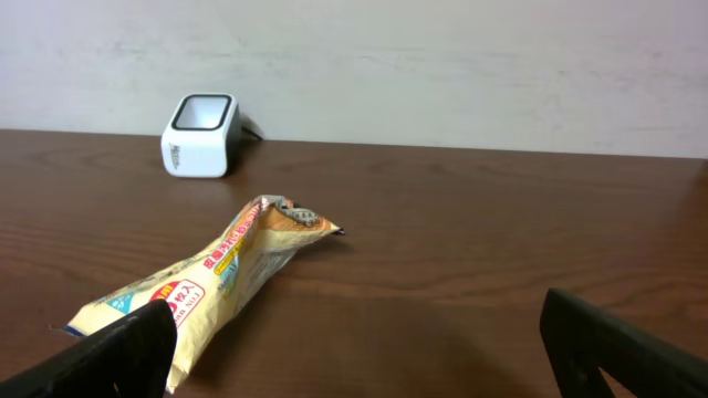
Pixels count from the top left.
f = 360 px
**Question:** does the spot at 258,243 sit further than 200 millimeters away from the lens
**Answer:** yes

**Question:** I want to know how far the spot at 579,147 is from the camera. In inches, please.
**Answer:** approx. 23.2 inches

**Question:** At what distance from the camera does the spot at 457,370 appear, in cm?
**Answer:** approx. 25.9 centimeters

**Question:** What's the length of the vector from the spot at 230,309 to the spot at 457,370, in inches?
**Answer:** approx. 6.6 inches

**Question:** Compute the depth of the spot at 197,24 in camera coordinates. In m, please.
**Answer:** approx. 0.533 meters

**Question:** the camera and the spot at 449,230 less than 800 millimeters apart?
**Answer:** yes

